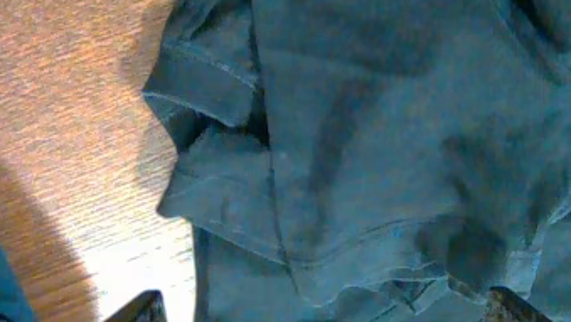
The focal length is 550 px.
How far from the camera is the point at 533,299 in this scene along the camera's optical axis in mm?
255

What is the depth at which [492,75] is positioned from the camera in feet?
0.655

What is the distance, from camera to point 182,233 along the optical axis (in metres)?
0.252

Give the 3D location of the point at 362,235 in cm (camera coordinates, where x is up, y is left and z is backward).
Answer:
(-3.0, -3.2, -22.5)

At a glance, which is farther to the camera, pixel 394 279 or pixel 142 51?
pixel 394 279

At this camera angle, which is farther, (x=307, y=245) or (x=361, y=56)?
(x=307, y=245)

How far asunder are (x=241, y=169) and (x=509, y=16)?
0.391ft

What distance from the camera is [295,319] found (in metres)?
0.254

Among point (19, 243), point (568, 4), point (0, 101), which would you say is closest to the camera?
point (568, 4)

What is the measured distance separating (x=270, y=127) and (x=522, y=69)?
9.9 cm

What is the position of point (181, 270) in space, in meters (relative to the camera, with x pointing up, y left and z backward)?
(-0.050, 0.047, -0.261)

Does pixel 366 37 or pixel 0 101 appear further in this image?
pixel 0 101

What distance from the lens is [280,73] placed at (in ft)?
0.674

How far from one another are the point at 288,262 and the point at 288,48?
0.089 metres

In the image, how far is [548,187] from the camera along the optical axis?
0.213 meters

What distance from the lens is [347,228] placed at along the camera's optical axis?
0.730 feet

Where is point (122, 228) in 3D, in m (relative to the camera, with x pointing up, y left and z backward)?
(-0.029, 0.072, -0.252)

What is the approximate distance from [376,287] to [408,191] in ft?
0.174

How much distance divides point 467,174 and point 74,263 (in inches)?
7.04

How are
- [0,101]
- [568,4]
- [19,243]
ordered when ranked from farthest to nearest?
1. [19,243]
2. [0,101]
3. [568,4]

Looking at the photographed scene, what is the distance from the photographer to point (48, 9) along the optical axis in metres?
0.213

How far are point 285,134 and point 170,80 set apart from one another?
4.7cm

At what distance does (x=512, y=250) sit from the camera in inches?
8.58
